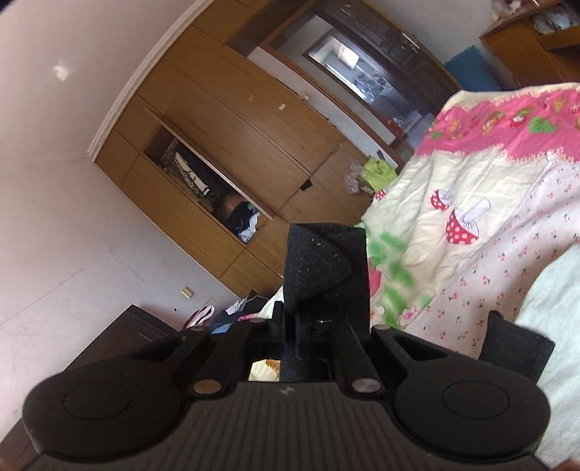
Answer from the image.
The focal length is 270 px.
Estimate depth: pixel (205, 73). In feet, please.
6.2
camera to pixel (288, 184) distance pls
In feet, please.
7.0
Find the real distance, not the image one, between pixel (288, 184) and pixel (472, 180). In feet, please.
5.6
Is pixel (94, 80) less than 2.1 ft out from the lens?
no
